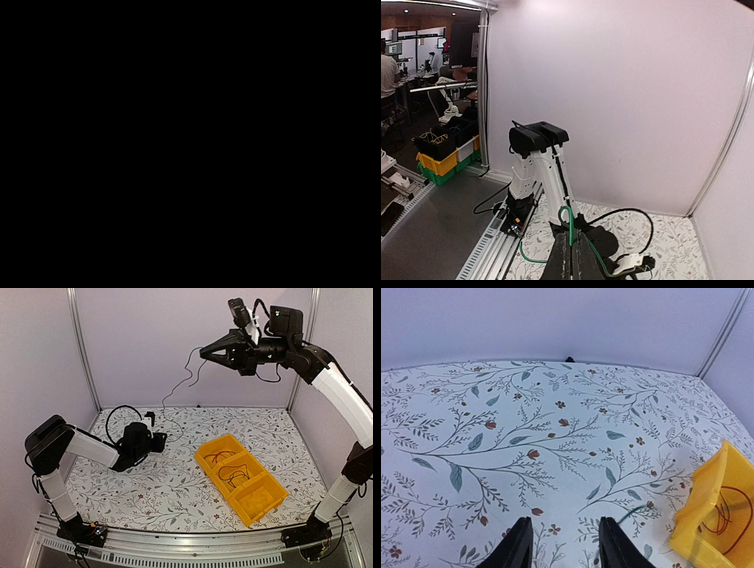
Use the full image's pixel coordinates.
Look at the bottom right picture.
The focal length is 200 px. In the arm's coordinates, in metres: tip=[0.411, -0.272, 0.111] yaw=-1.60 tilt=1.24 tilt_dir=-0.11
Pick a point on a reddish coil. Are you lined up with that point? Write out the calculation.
Reddish coil: pixel (728, 507)
Going straight down, the gripper lands at: (540, 552)
Offset right in the image ≈ 0.306 m
Offset up in the image ≈ 0.041 m
Image right, in the arm's axes = (cos(yaw), sin(yaw)) = (cos(-1.60), sin(-1.60)) = (-0.029, -1.000)
Image up, in the arm's axes = (-sin(yaw), cos(yaw)) = (1.000, -0.029)
Move = offset right × image right + offset up × image up = 0.306 × (-0.029, -1.000) + 0.041 × (1.000, -0.029) = (0.032, -0.307) m
Target = tip + move = (0.411, -0.272) + (0.032, -0.307) = (0.443, -0.579) m
Length of the move = √(0.032² + (-0.307)²) = 0.309 m
Lined up (within 0.02 m)? 0.309 ≥ 0.02, so no
